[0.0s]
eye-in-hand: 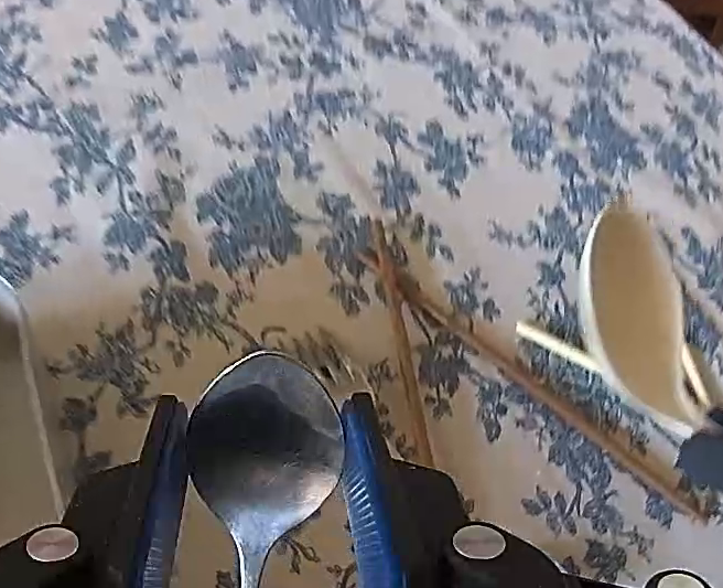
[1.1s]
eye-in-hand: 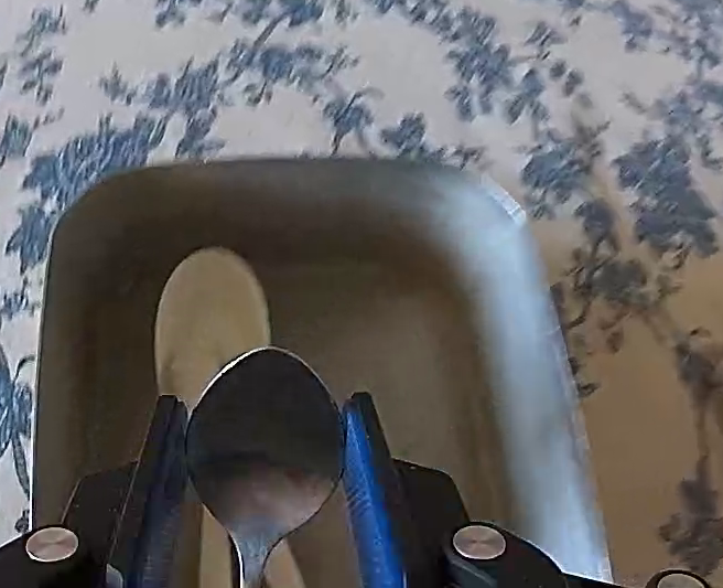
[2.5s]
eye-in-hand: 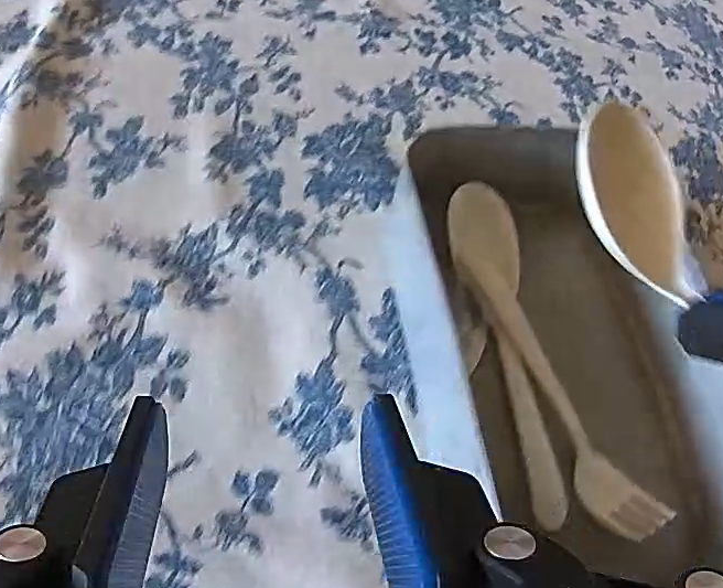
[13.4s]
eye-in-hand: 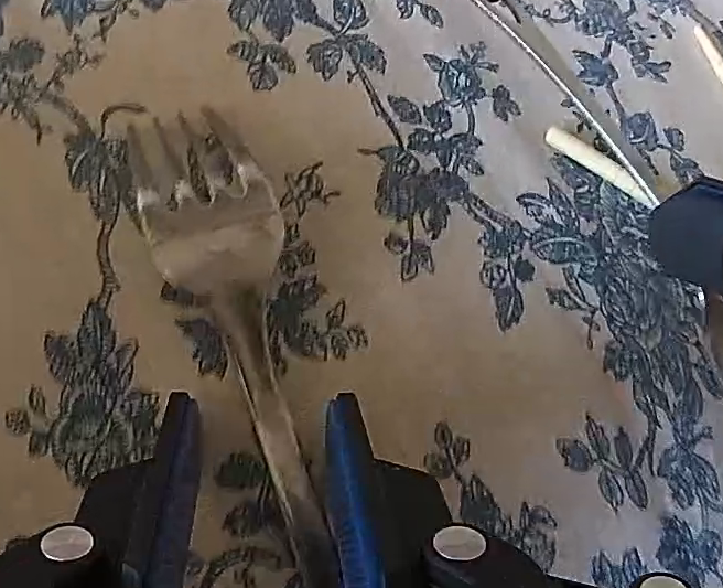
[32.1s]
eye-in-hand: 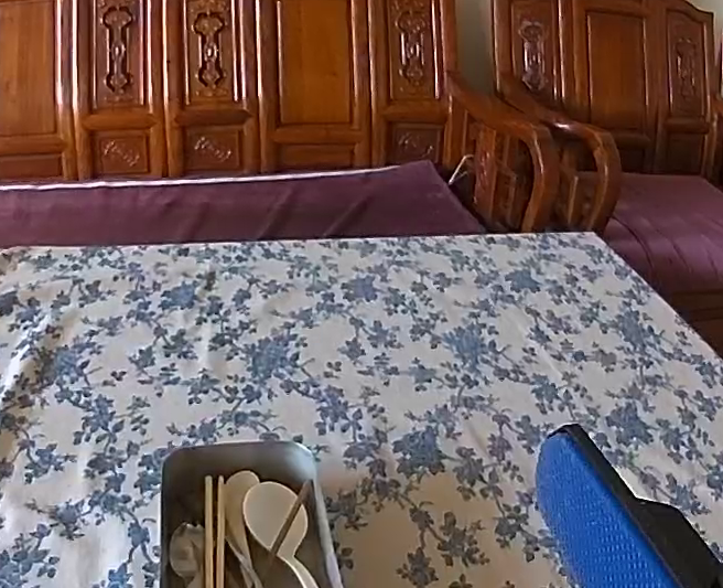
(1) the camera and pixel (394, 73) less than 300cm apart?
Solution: yes
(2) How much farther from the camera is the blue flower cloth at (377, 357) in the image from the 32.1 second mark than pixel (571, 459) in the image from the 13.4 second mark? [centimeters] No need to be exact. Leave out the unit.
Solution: 61
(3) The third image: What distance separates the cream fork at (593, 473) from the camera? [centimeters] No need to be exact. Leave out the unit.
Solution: 26
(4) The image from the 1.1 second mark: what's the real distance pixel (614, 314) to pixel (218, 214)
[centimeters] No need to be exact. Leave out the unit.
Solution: 14
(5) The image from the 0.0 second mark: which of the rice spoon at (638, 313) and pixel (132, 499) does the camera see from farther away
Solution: rice spoon at (638, 313)
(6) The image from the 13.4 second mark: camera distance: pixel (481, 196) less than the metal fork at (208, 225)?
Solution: no
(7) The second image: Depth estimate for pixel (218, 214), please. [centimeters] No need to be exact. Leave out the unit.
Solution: 18
